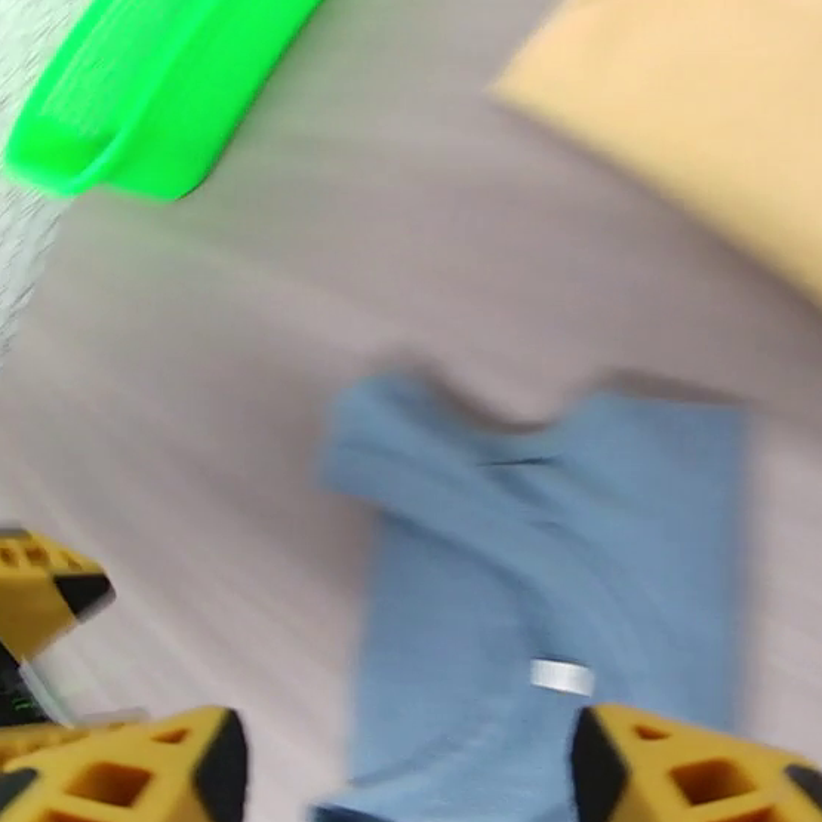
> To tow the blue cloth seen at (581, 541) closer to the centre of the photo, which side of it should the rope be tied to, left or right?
Left
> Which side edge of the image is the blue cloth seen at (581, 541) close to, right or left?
Right
